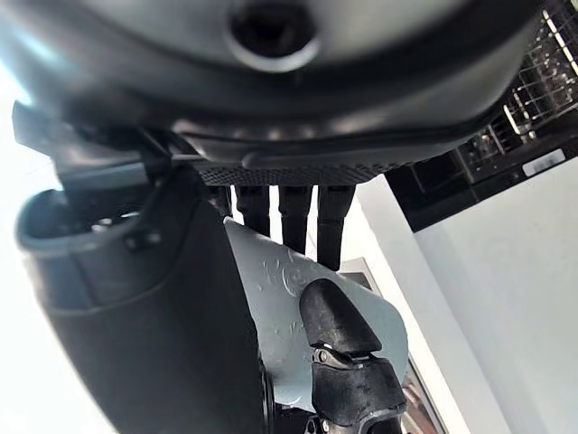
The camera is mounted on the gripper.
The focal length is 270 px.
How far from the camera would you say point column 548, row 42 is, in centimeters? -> Depth: 36.3 centimeters.
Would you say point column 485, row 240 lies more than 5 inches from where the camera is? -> Yes.
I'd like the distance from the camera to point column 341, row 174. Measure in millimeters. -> Close to 82 millimeters.
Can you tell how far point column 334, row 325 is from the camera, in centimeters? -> It's 9.0 centimeters away.
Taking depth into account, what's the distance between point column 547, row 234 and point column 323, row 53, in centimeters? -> Somewhere around 42.6 centimeters.
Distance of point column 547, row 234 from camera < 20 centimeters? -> No.
